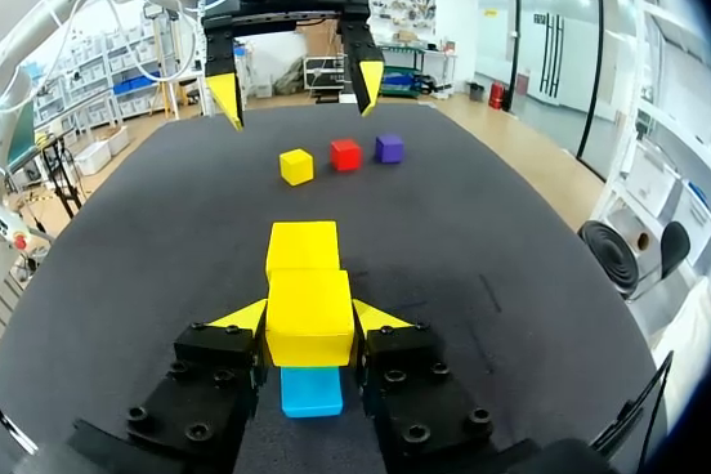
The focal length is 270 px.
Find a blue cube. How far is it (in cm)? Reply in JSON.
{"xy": [313, 390], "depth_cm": 11.2}
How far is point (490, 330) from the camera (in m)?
0.16
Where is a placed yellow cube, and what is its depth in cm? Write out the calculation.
Pixel: (303, 249)
Edges: (267, 251), (337, 246)
Size in the image = sqrt((337 - 267)^2 + (251 - 246)^2) = 70 px
Actual size: about 3.0 cm
Distance = focal length * actual size / size in the image = 270 * 3.0 / 70 = 11.6 cm
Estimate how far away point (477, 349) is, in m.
0.15
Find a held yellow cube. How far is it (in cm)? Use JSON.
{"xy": [308, 316], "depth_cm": 8.4}
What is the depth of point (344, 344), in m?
0.08
